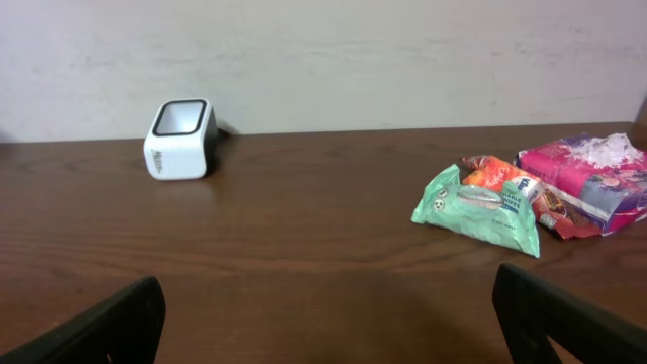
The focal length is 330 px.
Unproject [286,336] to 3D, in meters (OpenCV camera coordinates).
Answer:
(-0.027, 0.125, 0.263)

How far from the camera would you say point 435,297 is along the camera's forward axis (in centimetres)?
28.7

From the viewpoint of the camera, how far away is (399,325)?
0.873ft

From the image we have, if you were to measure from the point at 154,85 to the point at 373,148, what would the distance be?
40.0 cm

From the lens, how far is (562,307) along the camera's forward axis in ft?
0.23

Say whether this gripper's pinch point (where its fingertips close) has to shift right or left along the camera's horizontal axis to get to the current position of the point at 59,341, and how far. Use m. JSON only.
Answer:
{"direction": "left", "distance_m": 0.050}

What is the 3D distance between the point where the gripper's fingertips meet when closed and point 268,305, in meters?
0.21

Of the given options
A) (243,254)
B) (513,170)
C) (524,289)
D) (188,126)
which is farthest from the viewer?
(188,126)

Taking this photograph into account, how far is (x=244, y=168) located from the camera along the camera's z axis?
1.671 feet

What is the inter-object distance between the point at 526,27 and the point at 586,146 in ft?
0.78

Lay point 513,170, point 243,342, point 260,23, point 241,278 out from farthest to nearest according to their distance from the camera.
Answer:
point 260,23 → point 513,170 → point 241,278 → point 243,342

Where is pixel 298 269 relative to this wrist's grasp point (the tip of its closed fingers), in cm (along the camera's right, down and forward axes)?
(-2.1, 5.3, 23.0)

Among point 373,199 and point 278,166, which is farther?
point 278,166

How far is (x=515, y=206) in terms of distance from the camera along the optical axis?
324 millimetres

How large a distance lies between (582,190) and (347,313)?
287 mm

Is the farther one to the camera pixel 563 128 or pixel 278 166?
pixel 563 128

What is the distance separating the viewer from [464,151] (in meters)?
0.53

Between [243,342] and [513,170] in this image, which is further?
[513,170]

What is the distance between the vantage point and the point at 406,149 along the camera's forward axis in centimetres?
53.8

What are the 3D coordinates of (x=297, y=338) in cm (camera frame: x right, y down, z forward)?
(-1.8, 12.6, 26.1)

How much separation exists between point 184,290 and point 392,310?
19.2 centimetres

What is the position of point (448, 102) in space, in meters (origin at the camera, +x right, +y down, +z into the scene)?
(0.227, -0.139, 0.582)

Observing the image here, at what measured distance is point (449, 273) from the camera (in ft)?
1.02

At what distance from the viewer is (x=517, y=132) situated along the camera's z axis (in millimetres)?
573

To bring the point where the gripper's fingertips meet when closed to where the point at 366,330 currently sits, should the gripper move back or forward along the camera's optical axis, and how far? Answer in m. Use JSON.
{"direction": "forward", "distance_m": 0.169}

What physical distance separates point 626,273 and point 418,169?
250mm

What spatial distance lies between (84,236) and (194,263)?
0.520 feet
